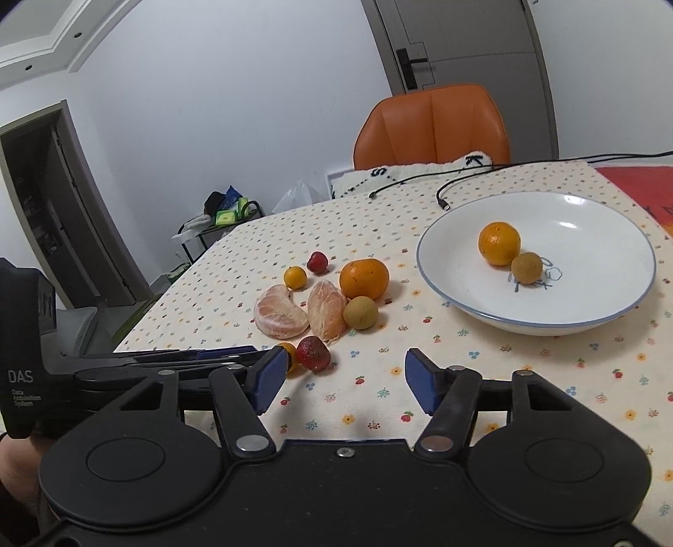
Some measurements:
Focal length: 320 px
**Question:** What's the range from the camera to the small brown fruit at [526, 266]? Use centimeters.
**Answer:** Around 22 cm.

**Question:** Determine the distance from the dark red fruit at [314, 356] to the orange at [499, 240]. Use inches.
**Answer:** Around 7 in.

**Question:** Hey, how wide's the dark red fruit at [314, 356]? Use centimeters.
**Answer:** Around 2 cm.

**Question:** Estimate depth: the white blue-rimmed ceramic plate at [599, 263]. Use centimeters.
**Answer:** Around 21 cm.

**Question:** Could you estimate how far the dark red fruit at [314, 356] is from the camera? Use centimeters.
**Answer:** Around 22 cm.

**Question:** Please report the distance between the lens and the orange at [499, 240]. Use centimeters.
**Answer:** Around 24 cm.

